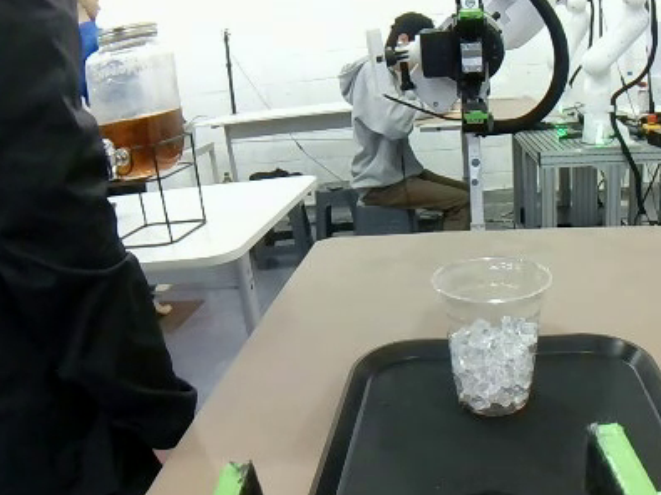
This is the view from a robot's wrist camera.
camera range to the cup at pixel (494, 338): 0.41 m.
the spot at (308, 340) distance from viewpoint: 0.62 m.
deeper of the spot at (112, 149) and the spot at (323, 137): The spot at (323, 137).
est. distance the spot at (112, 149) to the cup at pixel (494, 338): 0.77 m.
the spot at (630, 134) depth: 2.35 m.
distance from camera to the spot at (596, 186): 2.46 m.
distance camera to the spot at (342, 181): 3.77 m.
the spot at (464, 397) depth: 0.45 m.
